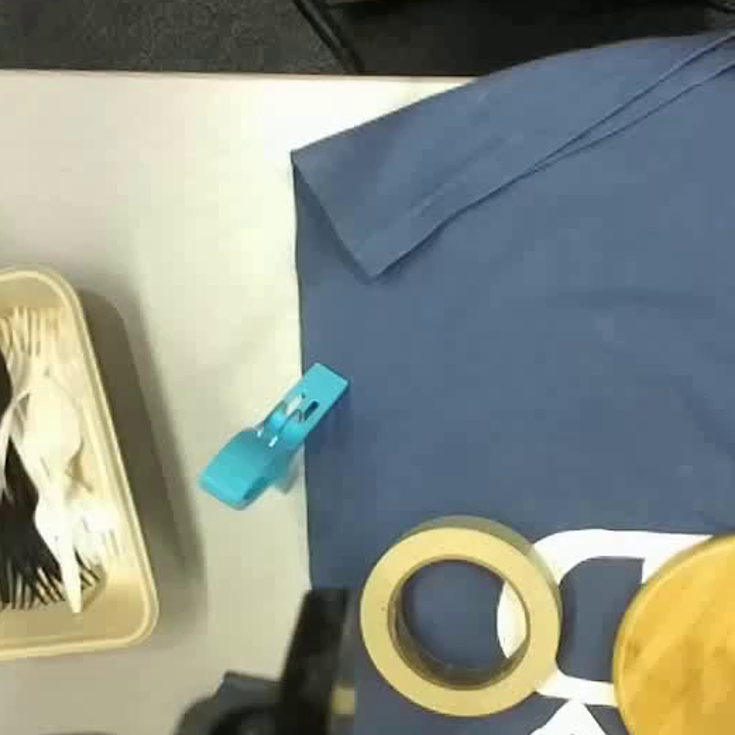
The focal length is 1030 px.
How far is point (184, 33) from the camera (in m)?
1.322
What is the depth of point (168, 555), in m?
0.637
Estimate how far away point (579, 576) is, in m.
0.583
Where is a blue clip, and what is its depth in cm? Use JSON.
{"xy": [248, 464], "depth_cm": 48.8}
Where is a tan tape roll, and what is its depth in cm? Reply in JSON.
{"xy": [456, 539], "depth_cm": 56.8}
